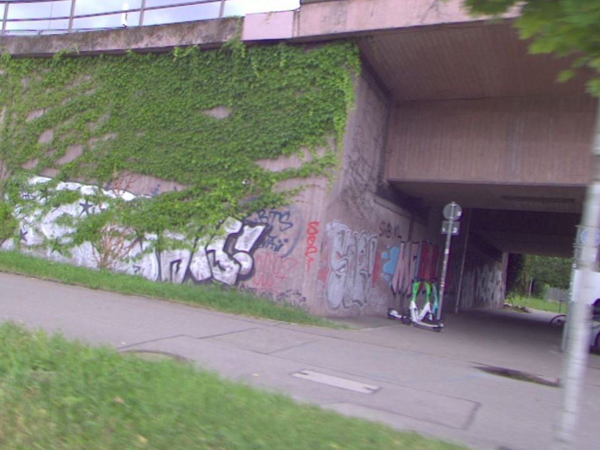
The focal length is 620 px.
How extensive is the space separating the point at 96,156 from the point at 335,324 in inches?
292

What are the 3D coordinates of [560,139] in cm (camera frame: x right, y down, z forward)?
(583, -186, 1464)

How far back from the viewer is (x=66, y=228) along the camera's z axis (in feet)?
50.5

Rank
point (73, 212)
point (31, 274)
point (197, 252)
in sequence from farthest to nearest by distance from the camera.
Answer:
point (73, 212) → point (197, 252) → point (31, 274)

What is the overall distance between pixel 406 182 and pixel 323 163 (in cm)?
395

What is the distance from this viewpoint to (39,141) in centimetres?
1592

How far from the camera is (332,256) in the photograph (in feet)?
43.5

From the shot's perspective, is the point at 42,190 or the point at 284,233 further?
the point at 42,190

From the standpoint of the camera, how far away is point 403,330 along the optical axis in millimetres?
13500

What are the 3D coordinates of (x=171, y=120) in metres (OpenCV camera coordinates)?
(-3.03, -2.36, 14.35)

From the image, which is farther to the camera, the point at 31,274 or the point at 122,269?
the point at 122,269

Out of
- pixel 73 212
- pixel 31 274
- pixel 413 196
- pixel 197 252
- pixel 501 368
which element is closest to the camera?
pixel 501 368

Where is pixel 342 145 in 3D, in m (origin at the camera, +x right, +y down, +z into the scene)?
(0.81, -1.53, 12.58)

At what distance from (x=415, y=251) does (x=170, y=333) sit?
12373mm

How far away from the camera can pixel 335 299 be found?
1364cm

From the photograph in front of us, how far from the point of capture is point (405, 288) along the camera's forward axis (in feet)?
62.2

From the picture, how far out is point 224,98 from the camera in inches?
546

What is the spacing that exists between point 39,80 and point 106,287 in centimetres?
712

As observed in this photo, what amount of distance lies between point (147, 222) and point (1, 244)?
478cm

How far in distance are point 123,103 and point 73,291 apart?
5576 mm

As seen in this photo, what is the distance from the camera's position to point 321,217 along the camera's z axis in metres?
12.8

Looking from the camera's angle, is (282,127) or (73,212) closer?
(282,127)

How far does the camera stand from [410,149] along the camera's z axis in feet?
52.3
